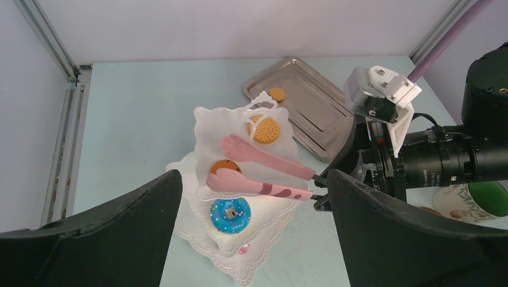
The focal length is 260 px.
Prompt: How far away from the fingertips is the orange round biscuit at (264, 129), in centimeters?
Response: Approx. 24 centimeters

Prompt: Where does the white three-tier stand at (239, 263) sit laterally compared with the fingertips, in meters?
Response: 0.03 meters left

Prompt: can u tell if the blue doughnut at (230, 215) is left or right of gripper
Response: Left

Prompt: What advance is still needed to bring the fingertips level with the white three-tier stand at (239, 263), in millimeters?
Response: Approx. 62 millimeters

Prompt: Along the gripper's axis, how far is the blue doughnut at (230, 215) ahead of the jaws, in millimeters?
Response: Approx. 99 millimeters

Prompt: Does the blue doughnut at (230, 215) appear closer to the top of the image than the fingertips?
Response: No

